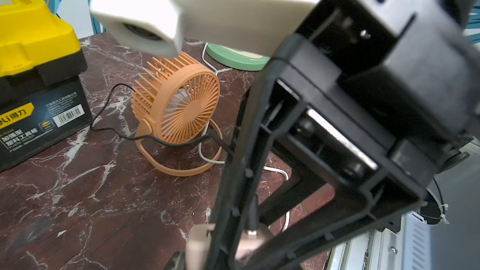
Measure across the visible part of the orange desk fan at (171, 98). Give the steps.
Actual size ≈ 13.5 cm
Opposite edges: (131, 100), (218, 96)
Size in the image = √((218 - 131)² + (100 - 96)²) = 87 px
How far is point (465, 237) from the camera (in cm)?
35.0
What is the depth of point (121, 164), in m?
0.333
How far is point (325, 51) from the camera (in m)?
0.062
